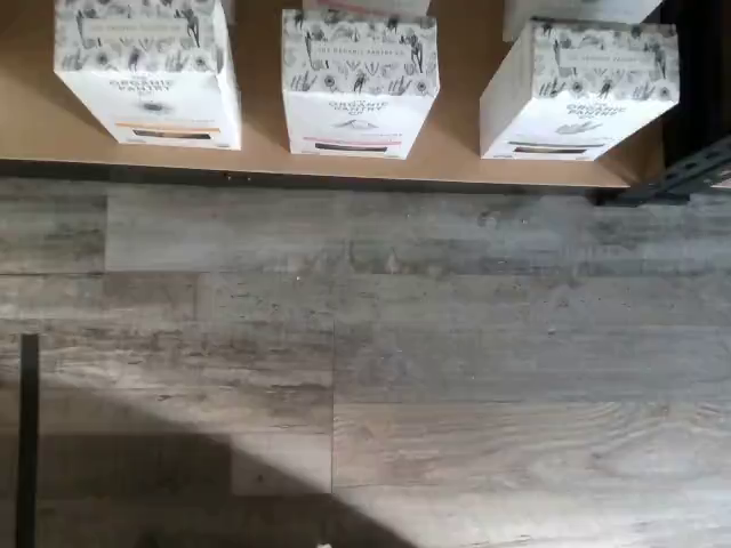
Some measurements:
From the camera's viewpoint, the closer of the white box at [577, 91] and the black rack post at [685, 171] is the white box.
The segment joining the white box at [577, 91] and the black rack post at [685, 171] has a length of 190 mm.
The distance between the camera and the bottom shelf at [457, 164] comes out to 722 mm.
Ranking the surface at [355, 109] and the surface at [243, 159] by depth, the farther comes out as the surface at [243, 159].
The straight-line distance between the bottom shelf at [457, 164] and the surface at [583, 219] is 182 mm.
